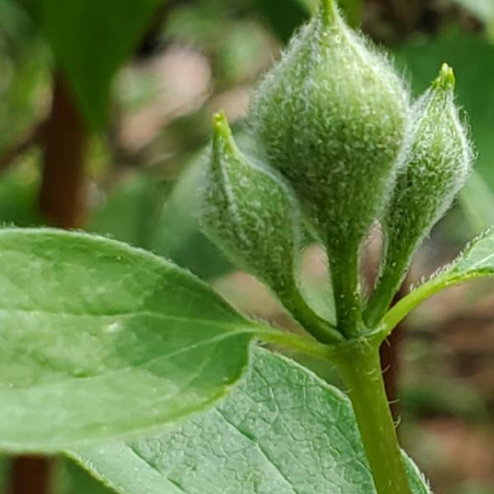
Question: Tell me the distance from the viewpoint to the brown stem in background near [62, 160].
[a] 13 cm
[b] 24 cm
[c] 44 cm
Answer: [a]

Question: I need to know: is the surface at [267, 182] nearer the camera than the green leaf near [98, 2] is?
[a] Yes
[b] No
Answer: [a]

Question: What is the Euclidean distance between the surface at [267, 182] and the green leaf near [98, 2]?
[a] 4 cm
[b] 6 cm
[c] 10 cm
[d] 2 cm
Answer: [b]

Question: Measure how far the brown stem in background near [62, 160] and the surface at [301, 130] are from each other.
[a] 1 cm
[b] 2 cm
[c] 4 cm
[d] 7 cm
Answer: [d]

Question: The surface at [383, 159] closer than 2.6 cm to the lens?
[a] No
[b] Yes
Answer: [a]

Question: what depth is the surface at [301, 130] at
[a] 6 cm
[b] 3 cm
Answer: [a]

